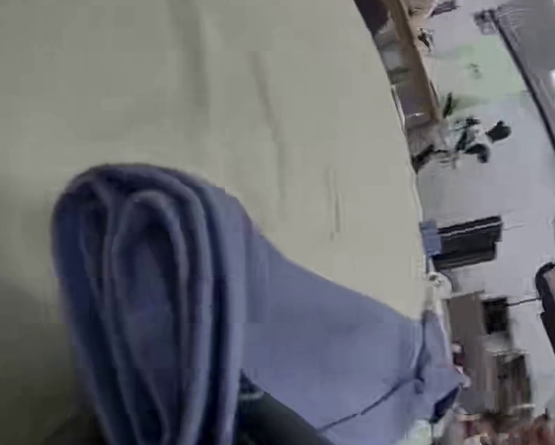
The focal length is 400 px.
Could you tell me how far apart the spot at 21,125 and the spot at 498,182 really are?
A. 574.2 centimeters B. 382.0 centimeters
A
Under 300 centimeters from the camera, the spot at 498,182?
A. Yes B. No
B
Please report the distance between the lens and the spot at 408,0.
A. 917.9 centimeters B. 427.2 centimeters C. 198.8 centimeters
C
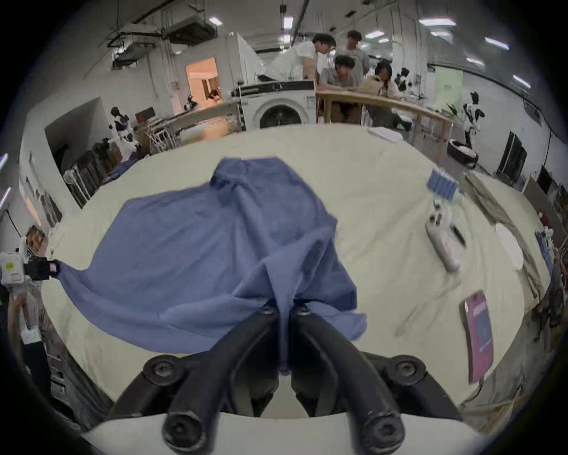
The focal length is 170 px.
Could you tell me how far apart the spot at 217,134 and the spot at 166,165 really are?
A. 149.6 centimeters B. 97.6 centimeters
B
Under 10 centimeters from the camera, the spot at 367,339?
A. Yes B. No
B
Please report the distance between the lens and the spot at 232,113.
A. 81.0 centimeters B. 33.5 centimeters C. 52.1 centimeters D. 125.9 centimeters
D
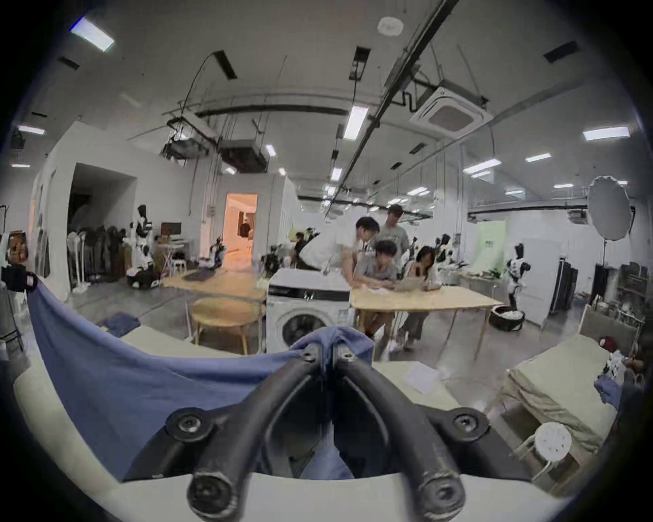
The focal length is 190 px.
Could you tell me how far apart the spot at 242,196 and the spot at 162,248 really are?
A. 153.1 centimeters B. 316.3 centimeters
B
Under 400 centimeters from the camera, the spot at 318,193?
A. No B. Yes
A
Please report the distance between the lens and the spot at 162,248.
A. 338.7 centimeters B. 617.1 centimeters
A
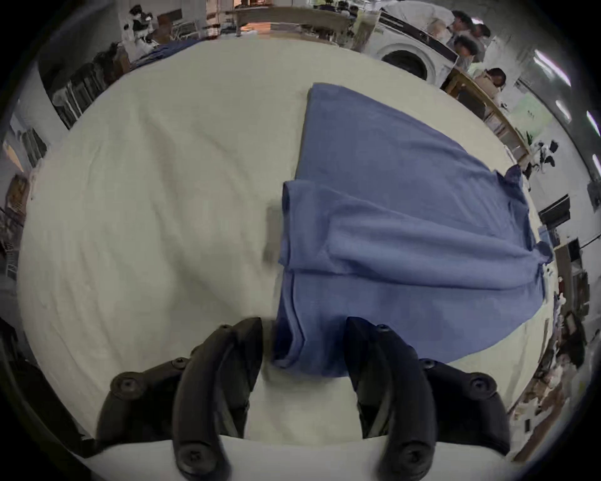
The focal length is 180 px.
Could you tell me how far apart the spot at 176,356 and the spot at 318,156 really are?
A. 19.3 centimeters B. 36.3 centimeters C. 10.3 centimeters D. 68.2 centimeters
A
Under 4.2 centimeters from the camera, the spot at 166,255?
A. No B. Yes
A
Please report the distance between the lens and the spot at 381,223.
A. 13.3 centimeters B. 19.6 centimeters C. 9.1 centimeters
A
